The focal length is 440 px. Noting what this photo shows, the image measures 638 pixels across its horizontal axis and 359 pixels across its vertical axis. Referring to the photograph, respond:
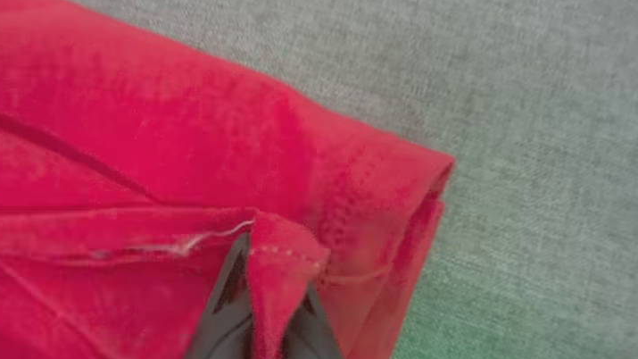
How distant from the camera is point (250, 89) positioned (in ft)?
0.356

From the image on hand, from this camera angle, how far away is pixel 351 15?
0.126 metres

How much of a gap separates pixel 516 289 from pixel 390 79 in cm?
6.1

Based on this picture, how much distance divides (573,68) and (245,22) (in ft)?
0.299

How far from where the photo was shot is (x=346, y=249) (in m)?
0.103

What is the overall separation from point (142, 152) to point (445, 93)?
0.081m

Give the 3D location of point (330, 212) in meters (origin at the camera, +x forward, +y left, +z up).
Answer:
(0.104, -0.002, -0.007)

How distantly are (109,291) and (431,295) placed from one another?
78 millimetres

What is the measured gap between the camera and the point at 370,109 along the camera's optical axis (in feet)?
0.395

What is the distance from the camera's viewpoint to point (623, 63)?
0.132m

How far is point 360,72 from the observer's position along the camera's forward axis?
0.402ft

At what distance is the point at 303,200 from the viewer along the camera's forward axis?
0.344 feet

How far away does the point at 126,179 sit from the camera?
0.105 meters

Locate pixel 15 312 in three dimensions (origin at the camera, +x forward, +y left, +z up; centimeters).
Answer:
(10.0, 7.5, -3.3)

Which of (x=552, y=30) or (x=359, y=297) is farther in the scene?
(x=552, y=30)

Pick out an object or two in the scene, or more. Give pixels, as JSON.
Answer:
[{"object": "red hem", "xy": [295, 254]}]

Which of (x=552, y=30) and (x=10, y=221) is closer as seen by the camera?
(x=10, y=221)
